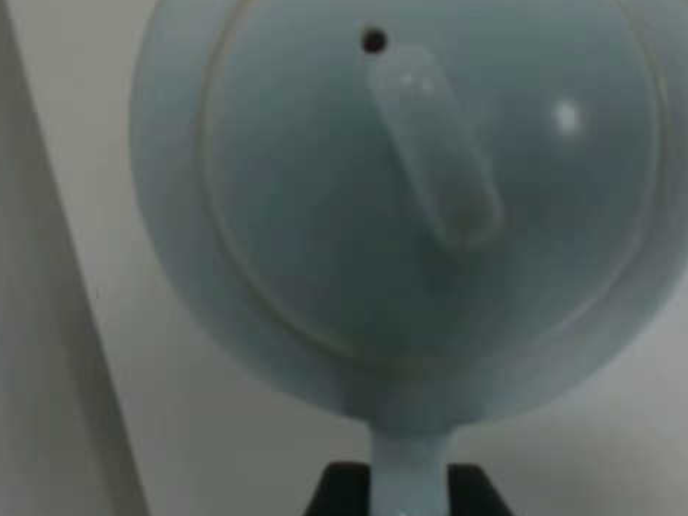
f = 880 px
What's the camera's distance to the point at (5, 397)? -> 31.8 cm
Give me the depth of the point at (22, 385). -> 31.9 cm
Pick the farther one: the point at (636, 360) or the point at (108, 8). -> the point at (108, 8)
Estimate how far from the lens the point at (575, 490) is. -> 22.5 cm
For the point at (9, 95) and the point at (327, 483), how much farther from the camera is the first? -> 20.2 cm
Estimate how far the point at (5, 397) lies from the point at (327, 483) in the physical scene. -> 23.8 cm
